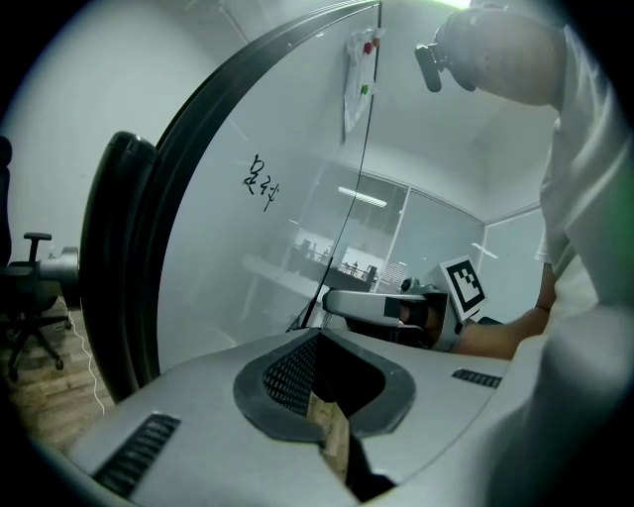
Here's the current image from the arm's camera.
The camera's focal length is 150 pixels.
(1) Depth reading at the spot at (x=385, y=191)?
[a] 1.03 metres
[b] 1.74 metres
Solution: b
(2) Straight-line distance, the spot at (x=363, y=201) to the spot at (x=297, y=156)?
[a] 15.98 metres
[b] 7.80 metres
[c] 3.81 metres
[d] 1.86 metres
Solution: d
(3) the depth at the spot at (x=401, y=190)?
[a] 2.83 metres
[b] 1.69 metres
[c] 4.72 metres
Solution: b
(4) Give the range difference of the spot at (x=363, y=201) relative to the spot at (x=297, y=156).
[a] 0.93 metres
[b] 1.66 metres
[c] 5.24 metres
[d] 2.95 metres
Solution: b
(5) For this photo, is the spot at (x=400, y=148) or the spot at (x=273, y=169) closer to the camera?
[a] the spot at (x=400, y=148)
[b] the spot at (x=273, y=169)
Solution: b
